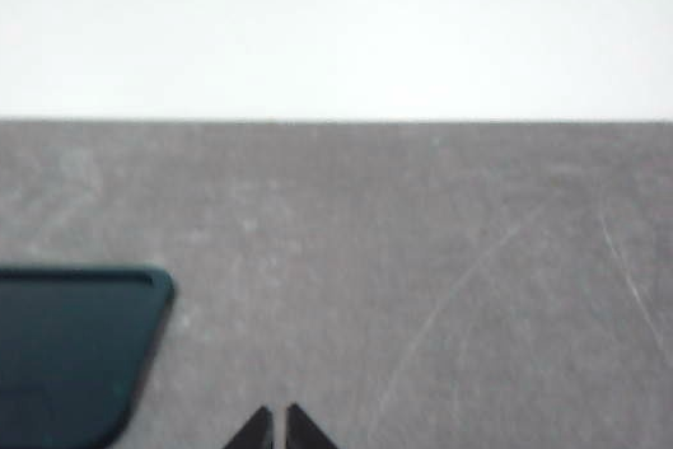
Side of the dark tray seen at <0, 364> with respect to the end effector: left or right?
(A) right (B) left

(B)

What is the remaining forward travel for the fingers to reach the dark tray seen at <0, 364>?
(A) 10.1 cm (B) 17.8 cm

(B)

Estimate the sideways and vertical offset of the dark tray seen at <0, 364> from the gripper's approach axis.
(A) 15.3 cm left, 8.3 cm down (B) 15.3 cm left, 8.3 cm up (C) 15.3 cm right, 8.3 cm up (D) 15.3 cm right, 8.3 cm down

(A)

